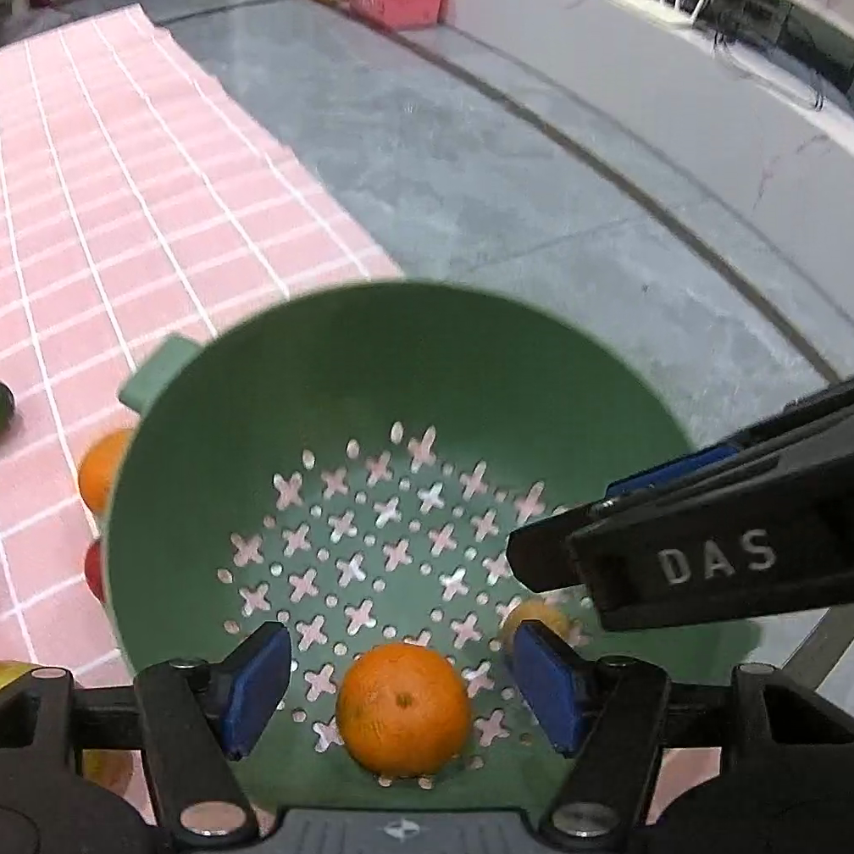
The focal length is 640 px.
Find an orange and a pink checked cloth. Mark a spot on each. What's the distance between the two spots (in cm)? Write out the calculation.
Orange: pixel (405, 716), depth ~ 19.5 cm
Pink checked cloth: pixel (70, 199), depth ~ 37.5 cm
Difference in the image plane ~ 36.5 cm
Depth difference = 37.5 - 19.5 = 18.0 cm
Straight-line distance = sqrt(difference in the image plane**2 + depth difference**2) = sqrt(36.5**2 + 18.0**2) = 40.7 cm
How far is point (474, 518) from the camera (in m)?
0.276
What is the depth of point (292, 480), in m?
0.269
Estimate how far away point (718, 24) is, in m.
1.060
